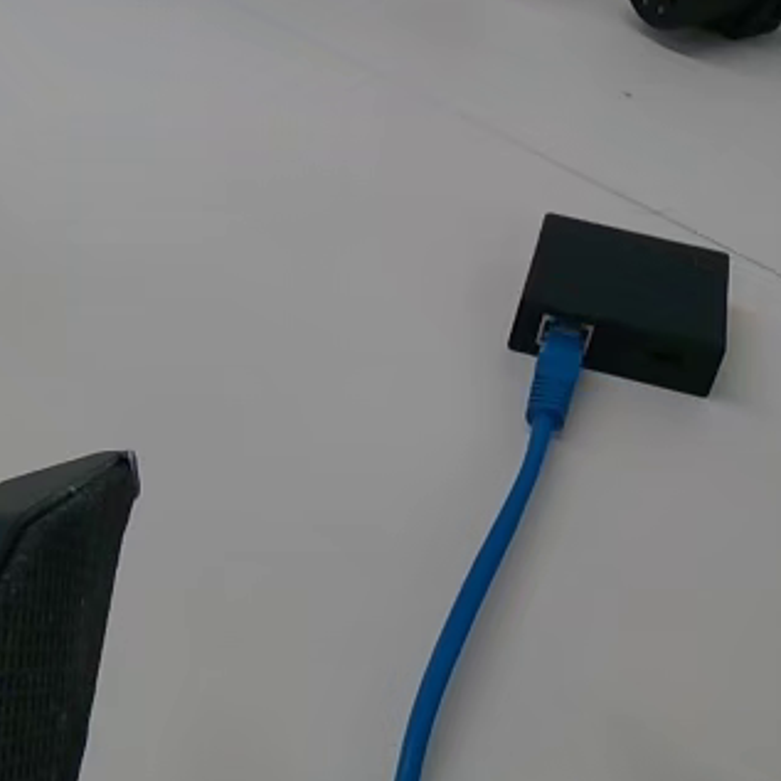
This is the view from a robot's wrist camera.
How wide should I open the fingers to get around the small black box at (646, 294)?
Something like 5.4cm.
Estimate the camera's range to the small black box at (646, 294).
Approximately 26.9cm.
